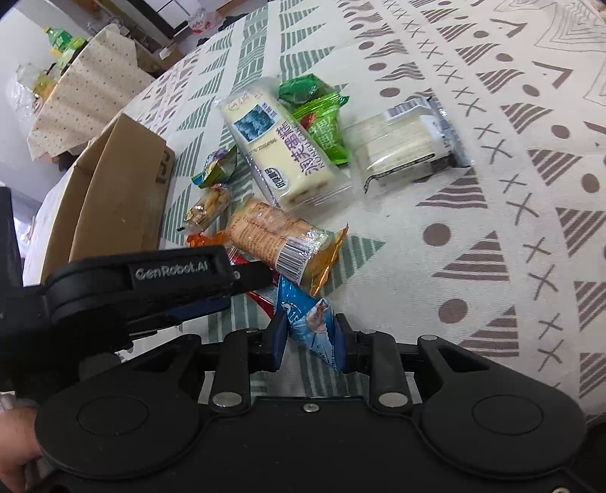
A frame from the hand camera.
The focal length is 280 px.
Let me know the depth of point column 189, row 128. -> Roughly 338 millimetres.
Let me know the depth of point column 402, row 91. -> Roughly 206 millimetres.
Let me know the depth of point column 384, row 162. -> Roughly 163 millimetres.
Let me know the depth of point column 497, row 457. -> Roughly 32 millimetres.
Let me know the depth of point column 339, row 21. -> Roughly 283 millimetres.
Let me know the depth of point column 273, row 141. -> Roughly 183 millimetres.
